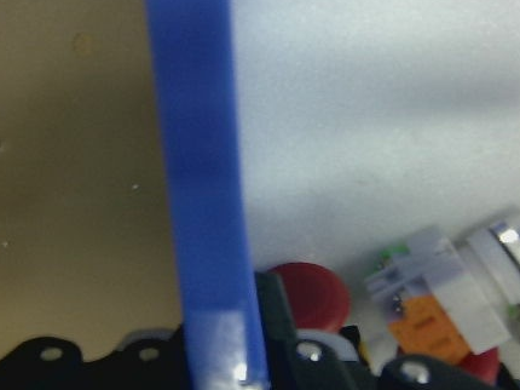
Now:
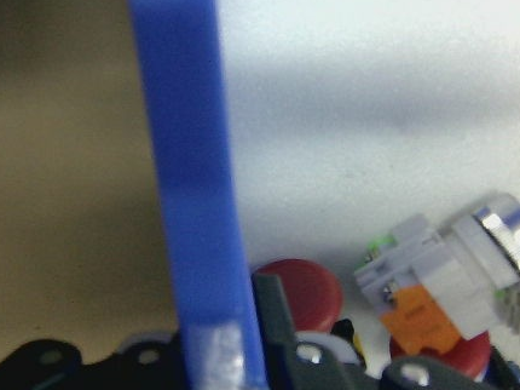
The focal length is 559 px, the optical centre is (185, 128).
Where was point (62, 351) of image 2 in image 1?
on the gripper
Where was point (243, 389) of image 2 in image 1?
moved
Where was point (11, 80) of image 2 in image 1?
out of view
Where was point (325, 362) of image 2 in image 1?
on the gripper
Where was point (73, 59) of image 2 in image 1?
out of view
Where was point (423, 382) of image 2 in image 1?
on the gripper
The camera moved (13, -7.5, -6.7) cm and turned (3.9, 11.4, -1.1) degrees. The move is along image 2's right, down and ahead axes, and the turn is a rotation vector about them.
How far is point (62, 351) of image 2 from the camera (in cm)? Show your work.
Match in image 1: it moves with the camera, so can't triangulate
Estimated depth ≈ 11.3 cm
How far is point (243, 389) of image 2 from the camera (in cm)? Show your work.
Match in image 1: it moved, so can't triangulate
Estimated depth ≈ 10.0 cm
